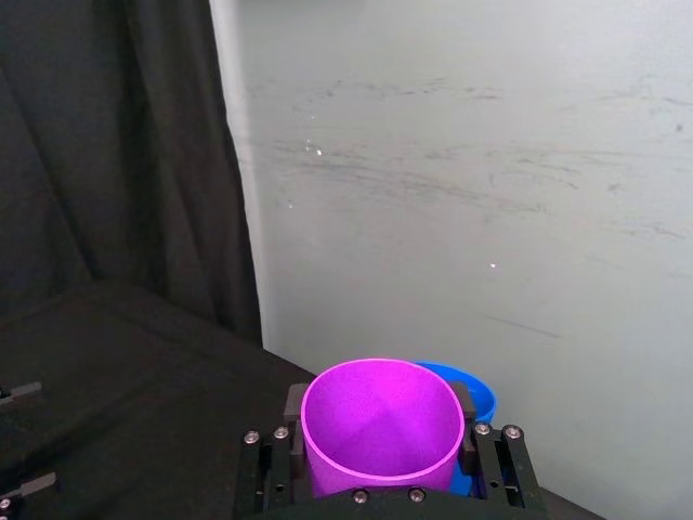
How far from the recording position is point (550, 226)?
1.834 feet

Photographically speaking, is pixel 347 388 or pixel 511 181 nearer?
pixel 347 388

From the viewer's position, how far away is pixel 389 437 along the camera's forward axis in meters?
0.166

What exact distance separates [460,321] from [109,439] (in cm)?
51.8

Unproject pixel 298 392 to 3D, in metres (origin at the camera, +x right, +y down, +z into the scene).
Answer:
(-0.017, 0.048, 0.156)

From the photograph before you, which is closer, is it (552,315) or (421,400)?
(421,400)

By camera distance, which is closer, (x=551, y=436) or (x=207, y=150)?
(x=551, y=436)

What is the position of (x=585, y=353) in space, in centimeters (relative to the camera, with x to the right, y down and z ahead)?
(33.8, 13.1, 59.7)

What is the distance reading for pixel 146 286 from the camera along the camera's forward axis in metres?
0.821

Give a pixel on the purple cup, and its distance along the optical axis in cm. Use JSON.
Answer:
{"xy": [380, 429], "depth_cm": 16.6}

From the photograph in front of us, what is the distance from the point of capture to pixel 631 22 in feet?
1.419

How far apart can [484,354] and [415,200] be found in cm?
27.9

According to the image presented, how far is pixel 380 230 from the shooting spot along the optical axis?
2.401 ft

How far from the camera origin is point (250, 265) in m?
0.910

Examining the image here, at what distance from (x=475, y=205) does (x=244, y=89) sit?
0.482m

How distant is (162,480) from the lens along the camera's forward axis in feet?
1.260

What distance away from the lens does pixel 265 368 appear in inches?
20.30

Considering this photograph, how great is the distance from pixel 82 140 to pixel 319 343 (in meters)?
0.599
